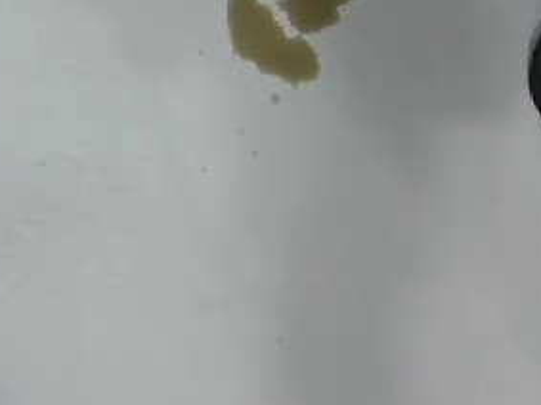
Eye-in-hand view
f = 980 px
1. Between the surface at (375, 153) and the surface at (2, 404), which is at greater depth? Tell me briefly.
Looks like the surface at (2, 404).
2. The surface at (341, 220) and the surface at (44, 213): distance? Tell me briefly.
About 147 mm.
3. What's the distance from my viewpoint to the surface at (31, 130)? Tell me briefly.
That's 434 mm.
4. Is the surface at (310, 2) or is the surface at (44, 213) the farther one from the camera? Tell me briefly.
It would be the surface at (44, 213).
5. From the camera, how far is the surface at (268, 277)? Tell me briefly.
385 mm, roughly.
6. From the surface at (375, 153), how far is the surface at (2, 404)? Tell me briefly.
I get 239 mm.
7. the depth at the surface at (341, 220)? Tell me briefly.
Roughly 364 mm from the viewpoint.
